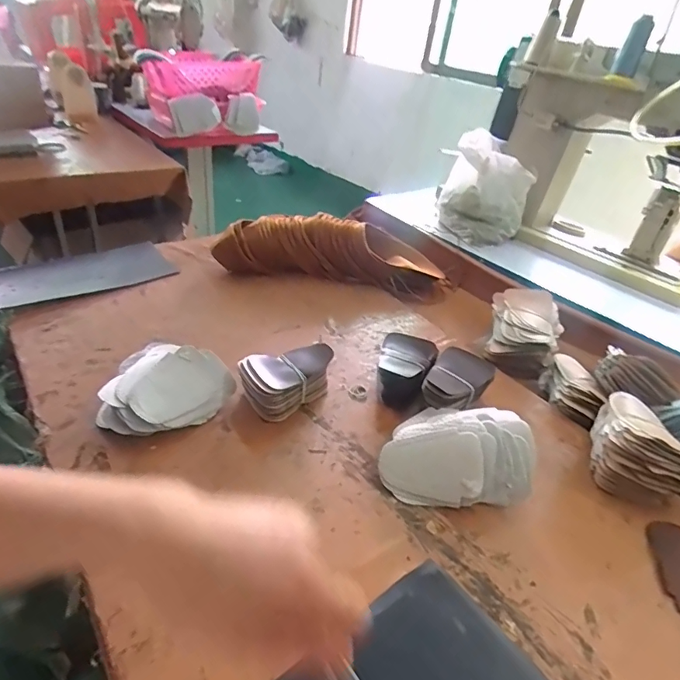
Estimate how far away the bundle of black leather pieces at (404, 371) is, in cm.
75.9
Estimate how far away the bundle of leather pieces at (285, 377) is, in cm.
70.5
